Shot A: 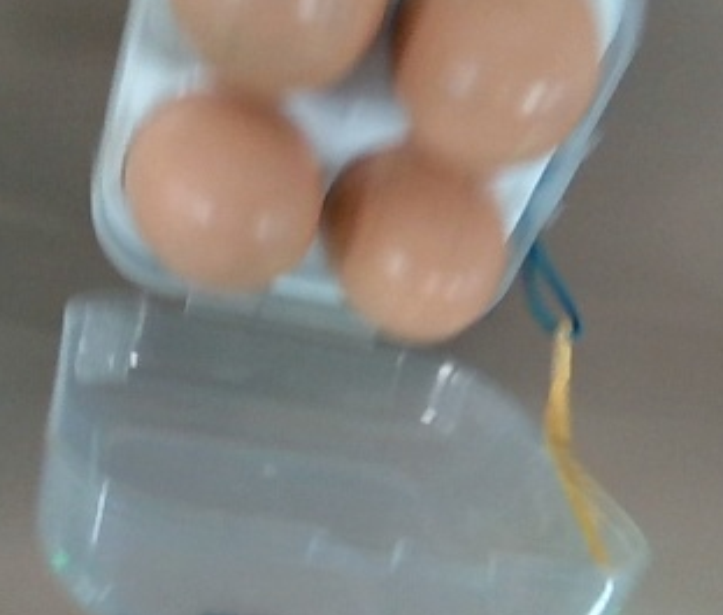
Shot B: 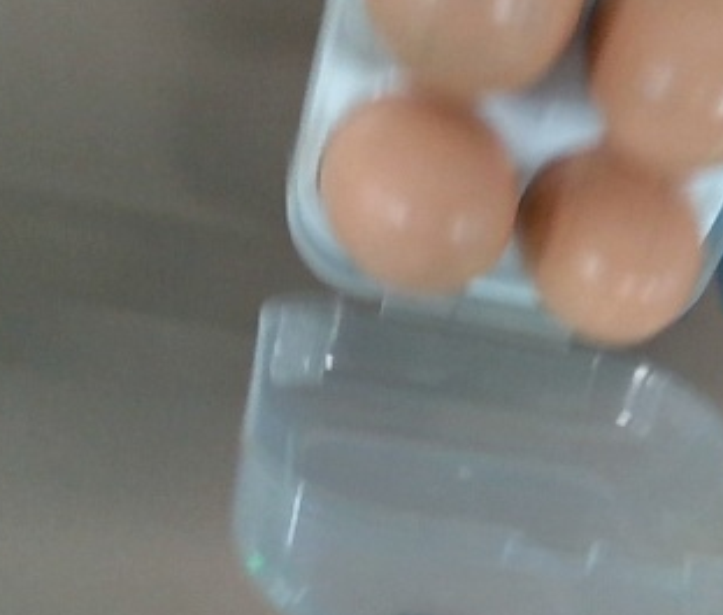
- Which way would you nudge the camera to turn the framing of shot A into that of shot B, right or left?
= left
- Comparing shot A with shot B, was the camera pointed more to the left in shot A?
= no
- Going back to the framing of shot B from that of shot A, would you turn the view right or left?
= left
